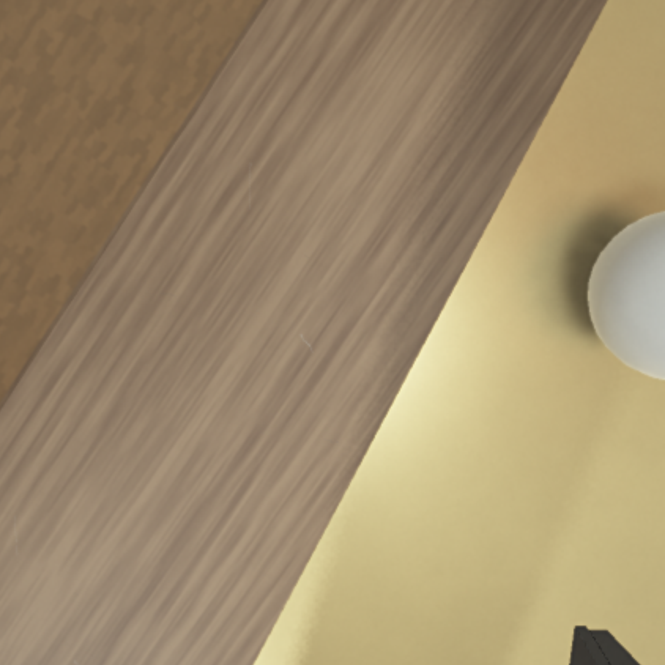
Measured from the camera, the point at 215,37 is 102.1 cm away.
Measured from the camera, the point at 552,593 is 33.9 cm away.
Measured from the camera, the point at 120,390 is 28.4 cm away.
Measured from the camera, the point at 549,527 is 33.2 cm away.
